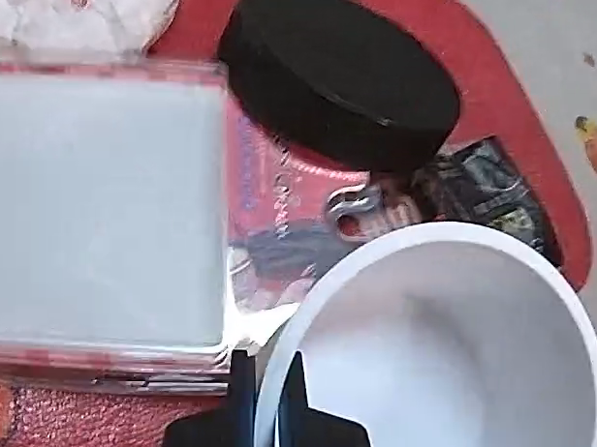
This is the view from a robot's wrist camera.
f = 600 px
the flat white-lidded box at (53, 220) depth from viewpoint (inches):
7
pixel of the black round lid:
(340, 83)
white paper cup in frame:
True.
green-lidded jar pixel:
Not found.
